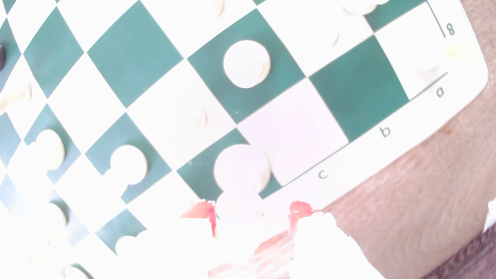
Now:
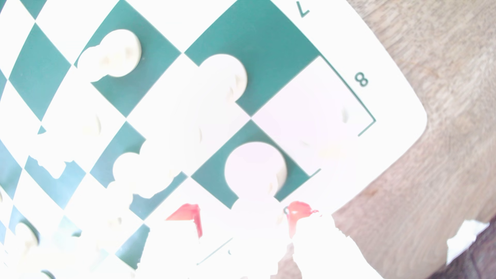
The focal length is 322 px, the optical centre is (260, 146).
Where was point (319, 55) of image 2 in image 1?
[425, 1]
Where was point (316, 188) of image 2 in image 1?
[411, 113]
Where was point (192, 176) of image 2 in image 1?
[308, 77]
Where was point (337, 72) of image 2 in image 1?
[435, 17]
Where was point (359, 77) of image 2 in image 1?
[449, 26]
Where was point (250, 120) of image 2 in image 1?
[372, 35]
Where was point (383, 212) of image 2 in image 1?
[452, 154]
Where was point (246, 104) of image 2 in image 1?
[370, 20]
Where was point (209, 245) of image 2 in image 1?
[300, 163]
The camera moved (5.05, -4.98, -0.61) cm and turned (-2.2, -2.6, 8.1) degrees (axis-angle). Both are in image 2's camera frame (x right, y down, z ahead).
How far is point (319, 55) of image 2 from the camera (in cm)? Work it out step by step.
Same point in image 1: (425, 1)
Lens distortion: too large to triangulate
Estimated depth ≈ 11.6 cm
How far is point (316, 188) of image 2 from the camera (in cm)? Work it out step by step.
Same point in image 1: (411, 113)
Lens distortion: too large to triangulate
Estimated depth ≈ 13.9 cm
